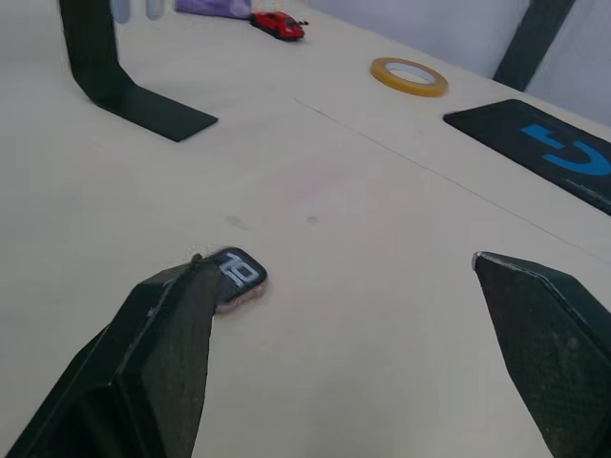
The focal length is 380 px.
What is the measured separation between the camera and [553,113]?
1.874ft

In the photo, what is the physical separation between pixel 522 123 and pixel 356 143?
283mm

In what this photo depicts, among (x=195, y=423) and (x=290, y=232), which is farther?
(x=290, y=232)

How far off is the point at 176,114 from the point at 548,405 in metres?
0.335

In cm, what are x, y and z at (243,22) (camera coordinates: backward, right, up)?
(-60.4, -9.8, 33.3)

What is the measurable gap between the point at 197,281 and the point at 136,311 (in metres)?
0.018

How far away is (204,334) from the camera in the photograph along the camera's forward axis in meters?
0.086

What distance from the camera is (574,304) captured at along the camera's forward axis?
6.6cm

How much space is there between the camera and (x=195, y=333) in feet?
0.261

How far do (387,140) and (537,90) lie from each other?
553 millimetres

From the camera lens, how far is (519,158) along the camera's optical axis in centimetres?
40.8

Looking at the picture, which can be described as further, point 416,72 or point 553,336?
point 416,72

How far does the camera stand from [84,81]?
325 millimetres

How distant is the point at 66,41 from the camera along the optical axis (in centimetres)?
30.7

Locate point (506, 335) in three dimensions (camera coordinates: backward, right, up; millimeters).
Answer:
(-86, 46, -24)

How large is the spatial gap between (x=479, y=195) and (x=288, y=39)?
39.8 centimetres

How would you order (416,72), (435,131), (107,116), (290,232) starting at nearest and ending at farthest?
1. (290,232)
2. (107,116)
3. (435,131)
4. (416,72)

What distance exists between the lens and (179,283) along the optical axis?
0.252 ft

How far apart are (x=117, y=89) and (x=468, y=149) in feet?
1.160

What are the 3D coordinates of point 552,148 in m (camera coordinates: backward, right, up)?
(-0.451, 0.299, 0.098)

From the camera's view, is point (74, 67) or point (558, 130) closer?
point (74, 67)

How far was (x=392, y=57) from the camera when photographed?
24.61 inches

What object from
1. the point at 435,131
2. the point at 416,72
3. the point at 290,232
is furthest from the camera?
the point at 416,72
